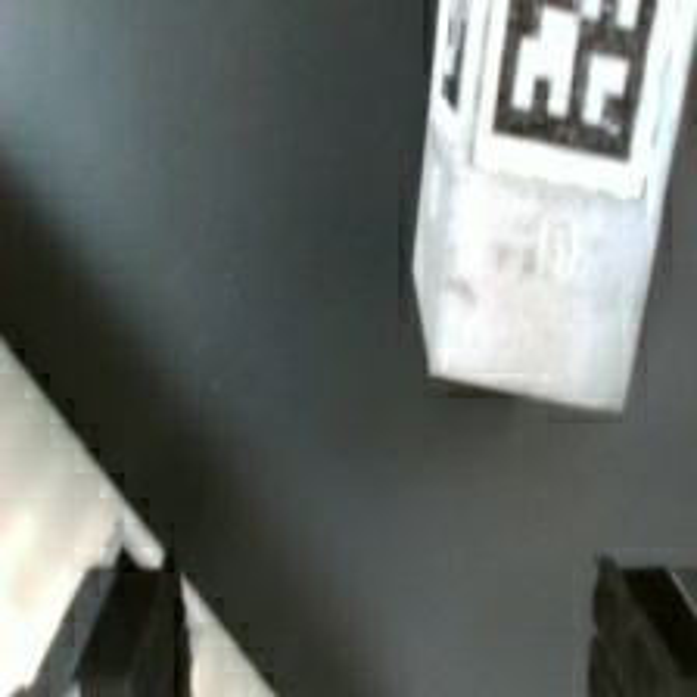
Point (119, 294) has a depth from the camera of 106 millimetres.
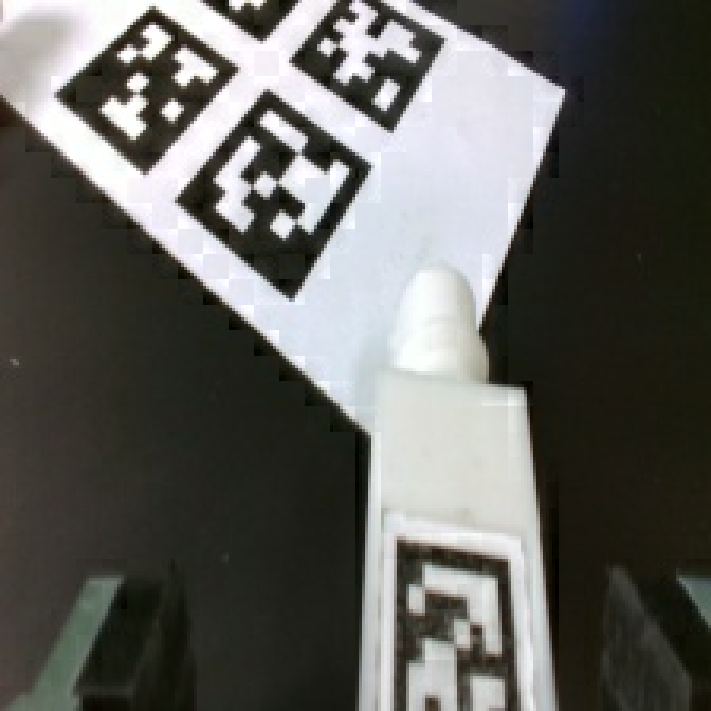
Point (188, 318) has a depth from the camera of 148 millimetres.
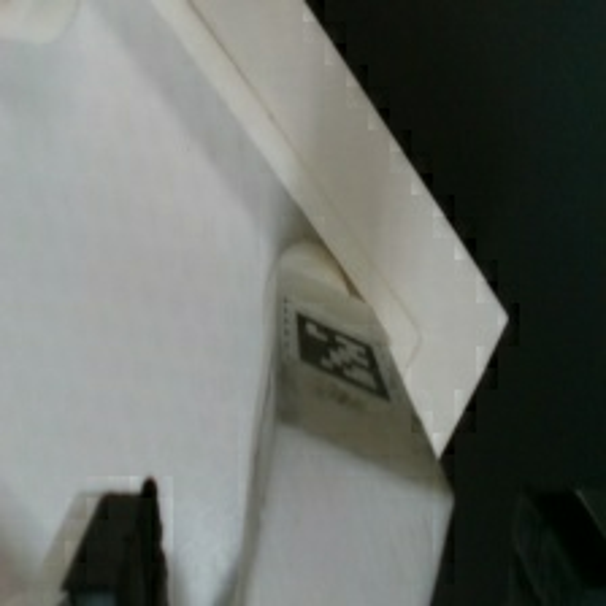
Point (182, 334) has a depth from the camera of 165 millimetres.
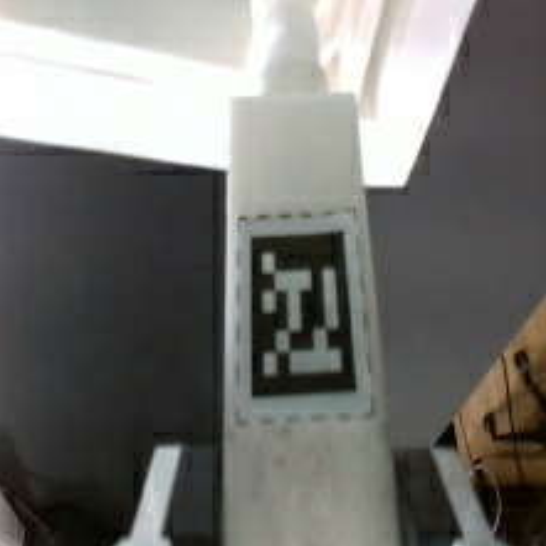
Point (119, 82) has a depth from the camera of 135 millimetres.
